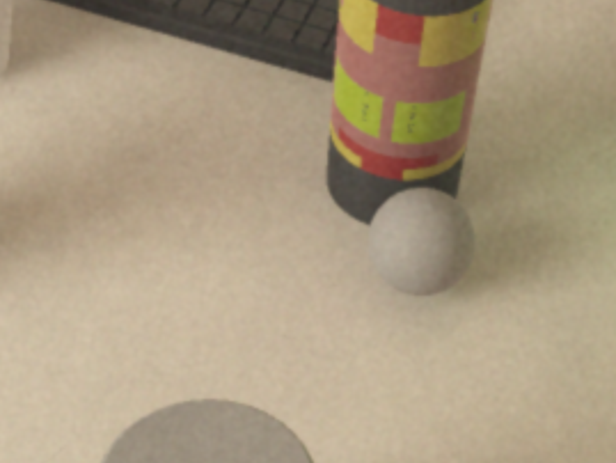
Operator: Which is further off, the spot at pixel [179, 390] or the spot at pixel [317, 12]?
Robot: the spot at pixel [317, 12]
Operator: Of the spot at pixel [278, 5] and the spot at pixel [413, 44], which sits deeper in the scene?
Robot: the spot at pixel [278, 5]
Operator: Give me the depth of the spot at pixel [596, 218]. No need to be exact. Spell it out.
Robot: eighty-two centimetres
